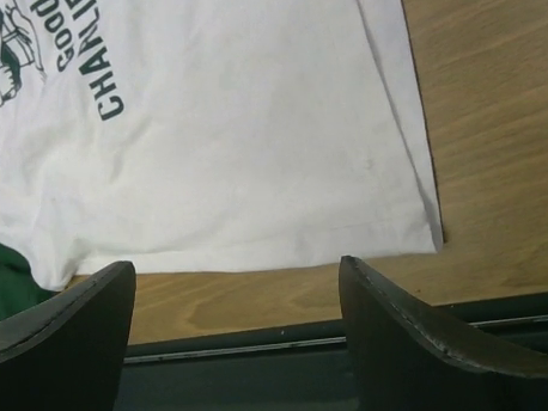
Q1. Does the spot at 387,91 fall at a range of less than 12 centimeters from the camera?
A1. no

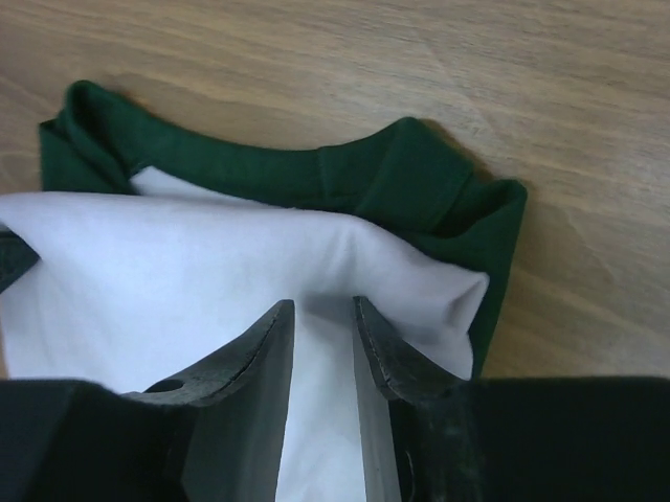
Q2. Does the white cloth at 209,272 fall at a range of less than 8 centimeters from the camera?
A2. no

